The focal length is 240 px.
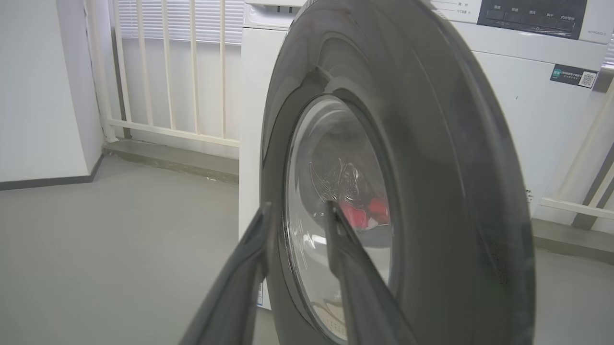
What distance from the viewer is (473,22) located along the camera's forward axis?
338mm

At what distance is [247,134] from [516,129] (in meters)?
0.475

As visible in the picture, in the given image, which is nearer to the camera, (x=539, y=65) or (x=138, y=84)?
(x=539, y=65)

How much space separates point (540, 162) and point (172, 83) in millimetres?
1400

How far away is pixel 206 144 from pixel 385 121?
134.6 cm

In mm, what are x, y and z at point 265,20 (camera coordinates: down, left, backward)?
(-259, 73, -407)

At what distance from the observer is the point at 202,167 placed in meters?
1.229

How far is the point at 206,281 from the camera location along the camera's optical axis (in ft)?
2.355

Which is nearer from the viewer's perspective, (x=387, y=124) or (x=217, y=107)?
(x=387, y=124)

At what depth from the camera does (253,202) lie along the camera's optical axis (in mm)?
515

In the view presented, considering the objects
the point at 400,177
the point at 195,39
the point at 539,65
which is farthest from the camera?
the point at 195,39

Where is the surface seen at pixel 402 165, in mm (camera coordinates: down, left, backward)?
(0, -41, -100)

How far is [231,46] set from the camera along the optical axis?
40.74 inches

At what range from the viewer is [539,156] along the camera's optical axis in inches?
14.26

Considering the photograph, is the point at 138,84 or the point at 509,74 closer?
the point at 509,74

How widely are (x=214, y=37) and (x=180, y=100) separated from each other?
379 mm

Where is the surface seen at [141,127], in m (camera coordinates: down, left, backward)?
(-0.215, 0.941, -1.292)

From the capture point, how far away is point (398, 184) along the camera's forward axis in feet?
0.336

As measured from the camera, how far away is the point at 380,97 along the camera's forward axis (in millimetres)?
107

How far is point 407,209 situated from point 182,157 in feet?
4.596

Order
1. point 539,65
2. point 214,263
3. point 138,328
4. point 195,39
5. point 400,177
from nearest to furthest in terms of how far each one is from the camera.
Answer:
point 400,177
point 539,65
point 138,328
point 214,263
point 195,39

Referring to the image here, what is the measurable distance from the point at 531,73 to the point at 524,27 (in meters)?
0.069

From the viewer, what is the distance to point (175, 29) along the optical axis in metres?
1.054
